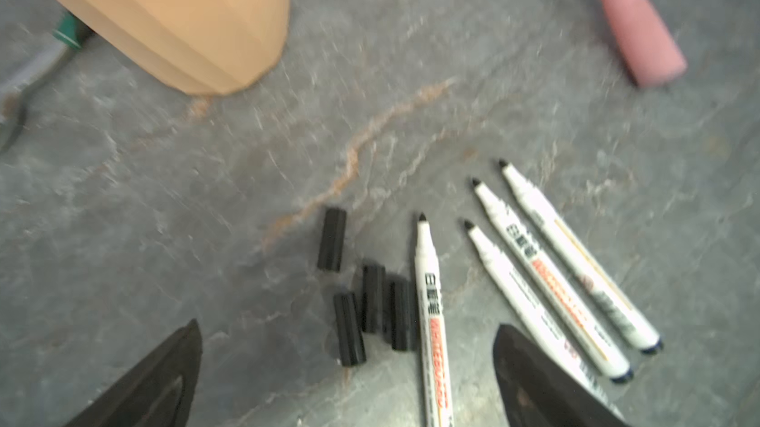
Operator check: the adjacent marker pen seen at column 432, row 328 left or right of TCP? right
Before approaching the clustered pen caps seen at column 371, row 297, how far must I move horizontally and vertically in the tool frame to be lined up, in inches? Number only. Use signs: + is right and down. 0.8, 1.9
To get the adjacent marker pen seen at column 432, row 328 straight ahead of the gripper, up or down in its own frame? down
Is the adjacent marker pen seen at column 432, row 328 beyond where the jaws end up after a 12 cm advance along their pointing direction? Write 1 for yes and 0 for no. 0
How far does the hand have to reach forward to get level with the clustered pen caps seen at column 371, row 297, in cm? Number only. 6.2
